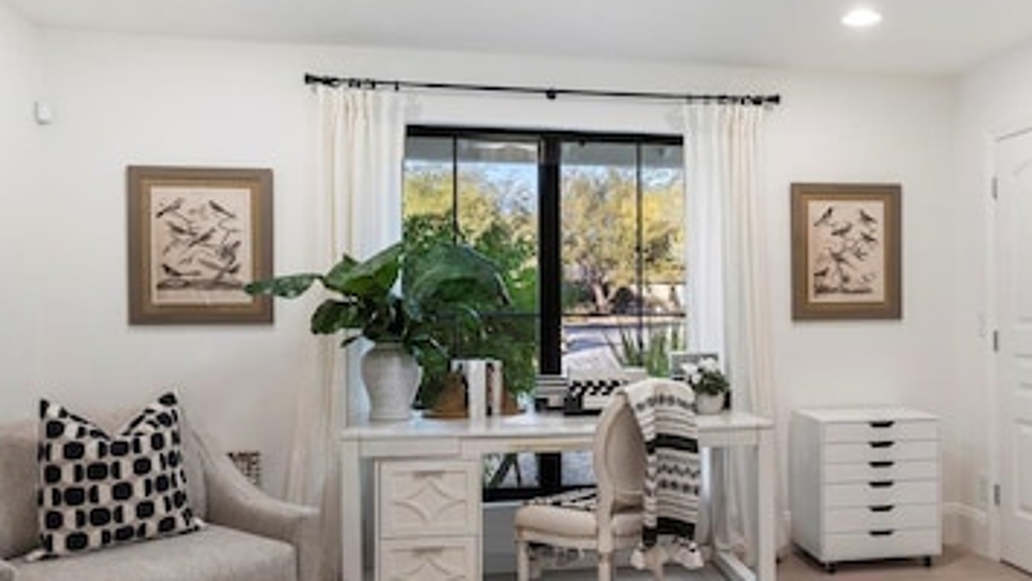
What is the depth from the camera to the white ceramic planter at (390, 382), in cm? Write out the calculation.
Edge pixels: (390, 343), (390, 422)
Physical size across the view ≈ 34.3 cm
Apparent size = 422 − 343 = 79 px
Focal length ≈ 910 px
Depth = focal length × physical size ÷ apparent size = 910 × 34.3 ÷ 79 = 395.1 cm
